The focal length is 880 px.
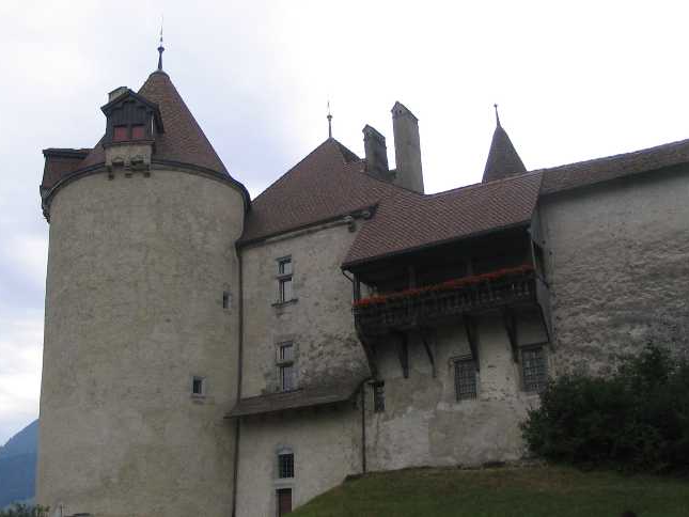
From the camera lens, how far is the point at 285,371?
1220 inches

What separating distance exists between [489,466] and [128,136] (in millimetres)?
17118

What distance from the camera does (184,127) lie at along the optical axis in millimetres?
34114

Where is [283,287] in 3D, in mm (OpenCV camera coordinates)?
(-2219, 1071, 32060)

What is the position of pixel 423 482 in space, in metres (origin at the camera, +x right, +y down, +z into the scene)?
(2.24, 6.35, 25.01)

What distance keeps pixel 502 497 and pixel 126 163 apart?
17.5m

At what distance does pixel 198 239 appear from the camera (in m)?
31.7

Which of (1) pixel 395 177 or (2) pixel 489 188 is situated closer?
(2) pixel 489 188

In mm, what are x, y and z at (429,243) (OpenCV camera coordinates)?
(2596, -471, 26816)

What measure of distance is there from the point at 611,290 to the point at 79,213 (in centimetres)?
1839

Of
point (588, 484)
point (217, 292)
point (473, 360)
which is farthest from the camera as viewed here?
point (217, 292)

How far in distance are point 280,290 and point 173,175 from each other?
5.67 meters

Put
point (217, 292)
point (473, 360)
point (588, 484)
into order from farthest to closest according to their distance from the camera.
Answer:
point (217, 292), point (473, 360), point (588, 484)

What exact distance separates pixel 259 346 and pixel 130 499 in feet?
23.0

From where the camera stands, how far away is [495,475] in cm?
2437

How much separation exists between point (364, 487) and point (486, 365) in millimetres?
5140

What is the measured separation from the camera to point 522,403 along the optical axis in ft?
84.3

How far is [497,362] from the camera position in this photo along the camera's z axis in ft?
86.9

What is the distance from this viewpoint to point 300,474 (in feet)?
93.9

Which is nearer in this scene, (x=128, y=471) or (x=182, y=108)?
(x=128, y=471)

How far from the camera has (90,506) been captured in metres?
27.6

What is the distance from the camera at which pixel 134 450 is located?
28.1 meters
